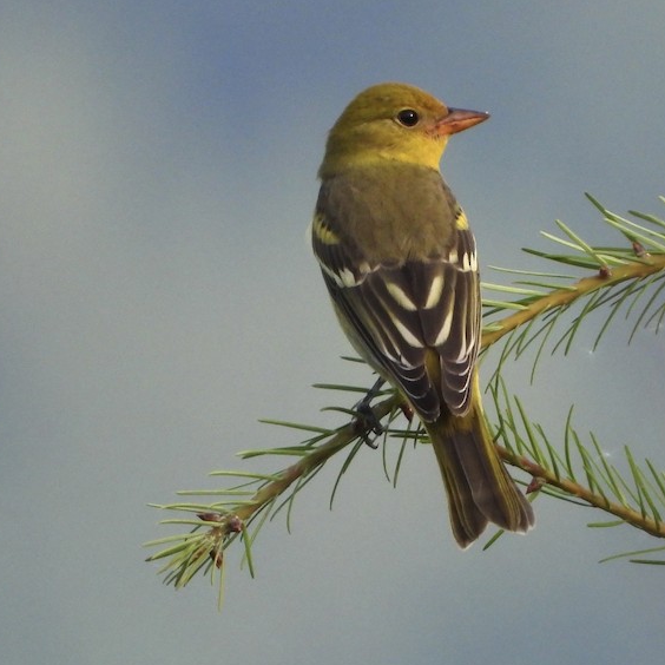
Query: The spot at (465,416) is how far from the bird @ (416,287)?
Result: ~7.9 centimeters
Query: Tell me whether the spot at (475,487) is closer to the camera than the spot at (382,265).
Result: Yes
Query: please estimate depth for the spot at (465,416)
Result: ~68.0 centimeters
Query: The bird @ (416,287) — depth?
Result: ~74.2 centimeters
